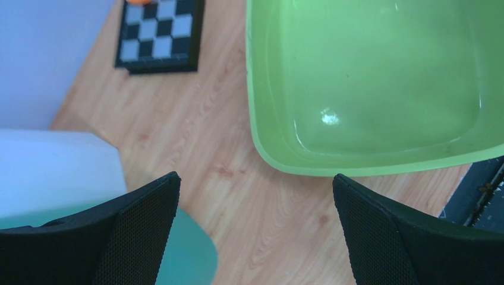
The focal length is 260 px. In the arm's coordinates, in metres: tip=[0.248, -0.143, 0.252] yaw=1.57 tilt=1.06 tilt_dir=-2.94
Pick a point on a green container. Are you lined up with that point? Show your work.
Green container: pixel (377, 72)
Spot straight below the gripper: (311, 182)
Gap right in the picture ≈ 0.089 m
Gap up in the picture ≈ 0.135 m
Picture right, in the arm's axes = (cos(yaw), sin(yaw)) = (cos(1.57), sin(1.57)) = (0.001, 1.000)
Picture up, in the arm's axes = (-sin(yaw), cos(yaw)) = (-1.000, 0.001)
Move = gap right * picture right + gap up * picture up = 0.089 * (0.001, 1.000) + 0.135 * (-1.000, 0.001) = (-0.135, 0.089) m
New position = tip + move = (0.248, -0.143) + (-0.135, 0.089) = (0.113, -0.054) m
Length of the move = sqrt((-0.135)^2 + 0.089^2) = 0.162 m
Lined up (within 0.02 m)? 0.162 >= 0.02, so no
